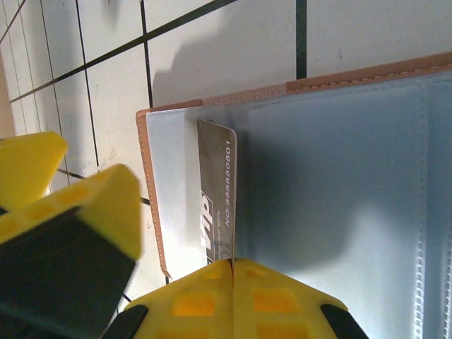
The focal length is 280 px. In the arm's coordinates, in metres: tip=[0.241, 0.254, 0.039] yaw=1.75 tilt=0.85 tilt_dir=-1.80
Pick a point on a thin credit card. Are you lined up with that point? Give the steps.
Thin credit card: pixel (217, 140)
Spot straight below the gripper: (272, 254)
Error right in the image ≈ -0.011 m
Error up in the image ≈ 0.044 m
Image right, in the arm's axes = (cos(yaw), sin(yaw)) = (cos(1.75), sin(1.75)) = (-0.178, 0.984)
Image up, in the arm's axes = (-sin(yaw), cos(yaw)) = (-0.984, -0.178)
Move = error right * image right + error up * image up = -0.011 * (-0.178, 0.984) + 0.044 * (-0.984, -0.178) = (-0.041, -0.019) m
Goal = tip + move = (0.241, 0.254) + (-0.041, -0.019) = (0.200, 0.235) m
Length of the move = sqrt((-0.041)^2 + (-0.019)^2) = 0.045 m
Lined up (within 0.02 m)? 0.045 >= 0.02, so no
